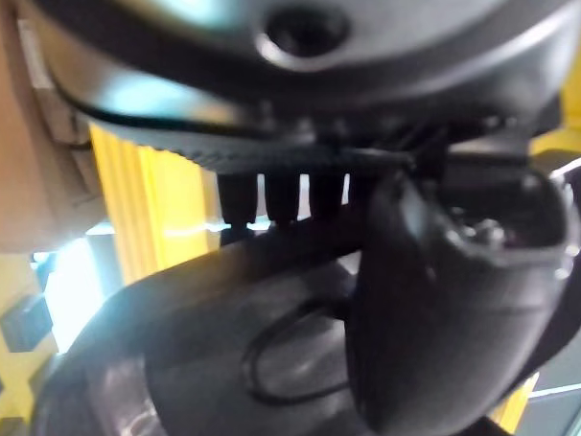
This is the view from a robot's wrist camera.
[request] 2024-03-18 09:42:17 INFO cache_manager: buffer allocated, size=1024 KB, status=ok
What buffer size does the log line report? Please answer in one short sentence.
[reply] The log line reports a buffer size of 1024 KB.
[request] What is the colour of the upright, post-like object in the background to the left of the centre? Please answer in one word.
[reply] Yellow
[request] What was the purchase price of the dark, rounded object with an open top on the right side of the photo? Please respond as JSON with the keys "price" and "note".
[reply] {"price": null, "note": "The purchase price cannot be determined from the photo."}
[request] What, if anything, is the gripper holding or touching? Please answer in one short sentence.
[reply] The view is too close and blurred to tell whether the gripper is holding or touching anything.
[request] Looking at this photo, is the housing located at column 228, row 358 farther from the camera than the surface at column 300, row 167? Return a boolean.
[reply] true
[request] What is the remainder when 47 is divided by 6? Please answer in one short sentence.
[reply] The remainder when 47 is divided by 6 is 5.
